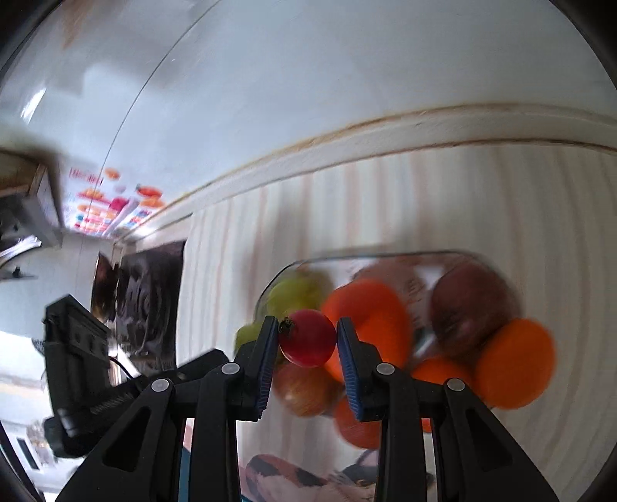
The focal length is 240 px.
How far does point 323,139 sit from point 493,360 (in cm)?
26.4

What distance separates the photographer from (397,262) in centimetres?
19.9

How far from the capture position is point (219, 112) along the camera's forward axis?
20.7cm

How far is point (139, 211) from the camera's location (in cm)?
49.6

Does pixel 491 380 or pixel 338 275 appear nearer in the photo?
pixel 491 380

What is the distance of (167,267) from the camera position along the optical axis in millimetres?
501

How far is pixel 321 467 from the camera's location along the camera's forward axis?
0.214 metres

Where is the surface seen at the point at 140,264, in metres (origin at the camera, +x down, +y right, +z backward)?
(0.005, -0.450, -0.533)

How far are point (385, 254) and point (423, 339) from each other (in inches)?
3.59

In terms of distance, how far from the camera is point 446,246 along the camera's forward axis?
0.197 meters

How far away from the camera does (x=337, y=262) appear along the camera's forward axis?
0.234 meters

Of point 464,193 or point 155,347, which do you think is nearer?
point 464,193

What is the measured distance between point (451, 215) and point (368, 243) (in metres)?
0.093

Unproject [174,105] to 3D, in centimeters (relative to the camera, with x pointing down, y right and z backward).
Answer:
(-16.7, -14.1, -18.5)

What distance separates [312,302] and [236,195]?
0.258 m

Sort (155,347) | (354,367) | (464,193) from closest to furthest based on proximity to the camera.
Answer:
(354,367), (464,193), (155,347)

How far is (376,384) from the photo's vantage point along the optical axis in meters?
0.069

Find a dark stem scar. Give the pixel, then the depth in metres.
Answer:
(287, 325), 0.114 metres
